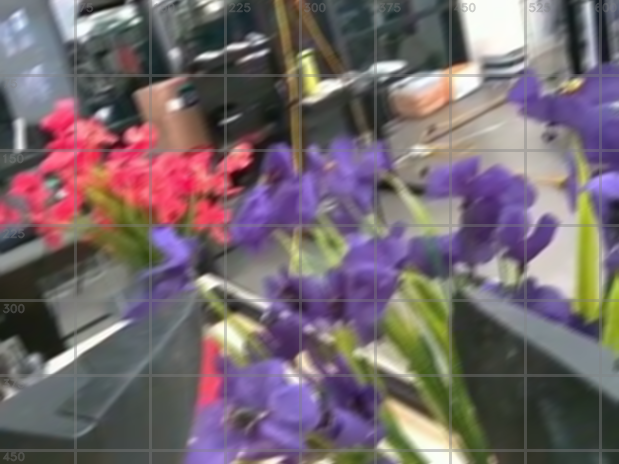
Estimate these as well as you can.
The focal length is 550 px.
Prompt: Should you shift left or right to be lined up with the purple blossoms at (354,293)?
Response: Right

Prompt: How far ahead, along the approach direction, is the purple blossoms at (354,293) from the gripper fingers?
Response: Roughly 87 mm

